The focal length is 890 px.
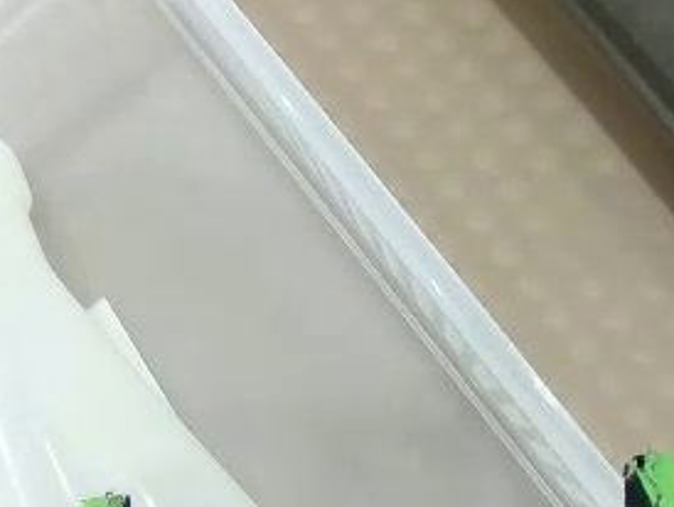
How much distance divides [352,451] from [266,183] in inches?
3.24

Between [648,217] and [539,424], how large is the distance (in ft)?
0.323

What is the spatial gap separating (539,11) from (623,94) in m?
0.036

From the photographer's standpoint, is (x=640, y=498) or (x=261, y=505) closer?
(x=640, y=498)

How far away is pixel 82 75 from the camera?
0.914ft

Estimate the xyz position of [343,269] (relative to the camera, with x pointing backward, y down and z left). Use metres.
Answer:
(-0.258, 0.005, -0.002)

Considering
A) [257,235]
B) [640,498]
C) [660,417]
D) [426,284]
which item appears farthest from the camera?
[257,235]

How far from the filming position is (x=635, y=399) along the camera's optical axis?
23.9 centimetres

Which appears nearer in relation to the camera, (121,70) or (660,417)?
(660,417)

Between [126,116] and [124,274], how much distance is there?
0.050m

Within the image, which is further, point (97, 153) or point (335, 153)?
point (97, 153)

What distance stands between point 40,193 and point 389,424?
13.2cm

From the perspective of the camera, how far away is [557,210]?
0.250 m

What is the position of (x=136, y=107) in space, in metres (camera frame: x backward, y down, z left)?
(-0.274, -0.046, 0.063)

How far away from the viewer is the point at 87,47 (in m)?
0.279

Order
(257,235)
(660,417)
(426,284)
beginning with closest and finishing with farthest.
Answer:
(426,284)
(660,417)
(257,235)

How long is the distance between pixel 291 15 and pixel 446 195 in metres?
0.073

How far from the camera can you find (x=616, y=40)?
246 millimetres

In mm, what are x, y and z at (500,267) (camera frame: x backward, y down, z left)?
(-249, 4, -46)

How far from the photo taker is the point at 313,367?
25.6cm

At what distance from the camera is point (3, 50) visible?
0.936 feet

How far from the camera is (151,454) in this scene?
20.8 cm

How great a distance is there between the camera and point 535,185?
252 millimetres
